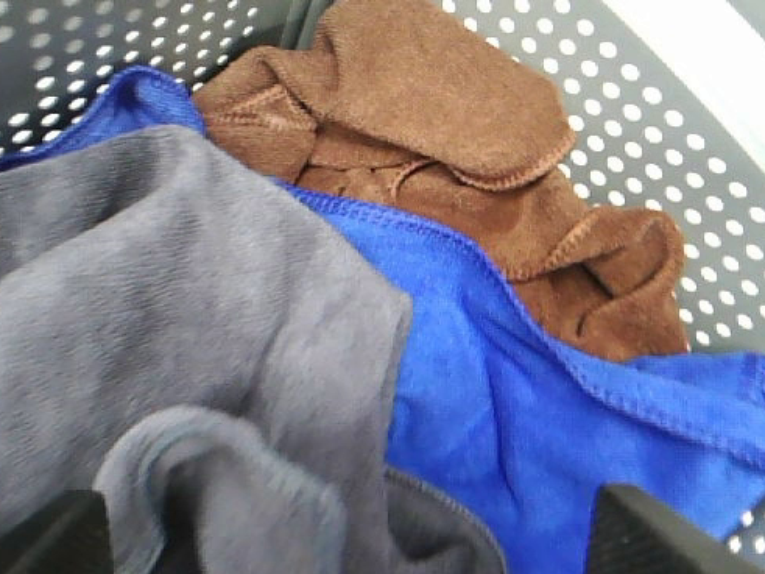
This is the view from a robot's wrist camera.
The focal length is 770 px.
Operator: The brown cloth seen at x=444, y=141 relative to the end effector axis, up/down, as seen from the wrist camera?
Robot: Up by 1.6 in.
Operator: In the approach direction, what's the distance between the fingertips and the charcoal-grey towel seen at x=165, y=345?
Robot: 3.8 in.
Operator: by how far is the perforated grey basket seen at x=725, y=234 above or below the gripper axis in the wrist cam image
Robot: Up by 0.5 in.
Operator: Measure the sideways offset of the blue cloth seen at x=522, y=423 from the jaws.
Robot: Right by 2.5 in.
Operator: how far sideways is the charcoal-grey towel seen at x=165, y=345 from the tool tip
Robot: Left by 1.9 in.
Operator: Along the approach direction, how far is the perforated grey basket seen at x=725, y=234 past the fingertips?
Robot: 6.2 in.
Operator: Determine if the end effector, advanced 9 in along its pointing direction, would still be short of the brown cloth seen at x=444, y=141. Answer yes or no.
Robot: No.
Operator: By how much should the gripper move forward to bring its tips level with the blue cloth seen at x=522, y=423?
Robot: 5.6 in.
